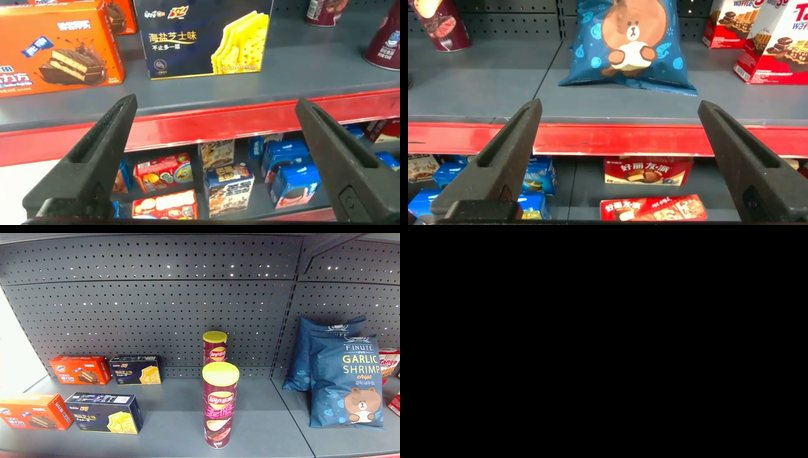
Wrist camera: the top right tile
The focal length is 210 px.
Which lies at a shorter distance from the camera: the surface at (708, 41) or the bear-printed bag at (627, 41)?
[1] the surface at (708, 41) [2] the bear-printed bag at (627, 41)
[2]
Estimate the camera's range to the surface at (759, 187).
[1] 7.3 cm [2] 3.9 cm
[1]
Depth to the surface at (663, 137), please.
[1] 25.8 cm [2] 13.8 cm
[1]
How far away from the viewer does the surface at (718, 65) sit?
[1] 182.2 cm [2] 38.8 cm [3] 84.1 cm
[2]
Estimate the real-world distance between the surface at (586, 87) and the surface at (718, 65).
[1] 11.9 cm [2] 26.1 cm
[2]
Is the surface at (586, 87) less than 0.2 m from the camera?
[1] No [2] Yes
[1]
